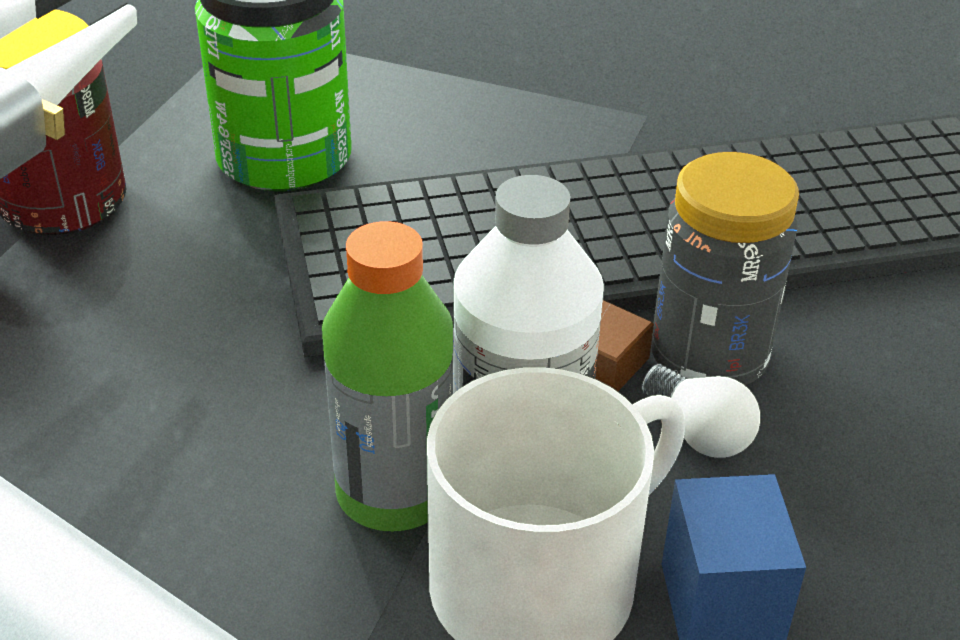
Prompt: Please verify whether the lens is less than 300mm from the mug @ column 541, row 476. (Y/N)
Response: N

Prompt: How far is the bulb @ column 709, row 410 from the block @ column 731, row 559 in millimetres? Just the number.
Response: 106

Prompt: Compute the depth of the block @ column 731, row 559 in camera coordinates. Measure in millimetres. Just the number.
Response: 515

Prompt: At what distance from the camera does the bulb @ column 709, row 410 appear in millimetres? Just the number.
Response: 607

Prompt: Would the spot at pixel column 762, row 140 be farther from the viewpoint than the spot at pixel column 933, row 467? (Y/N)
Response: Y

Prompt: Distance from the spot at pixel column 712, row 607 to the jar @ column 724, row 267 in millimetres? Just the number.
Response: 162

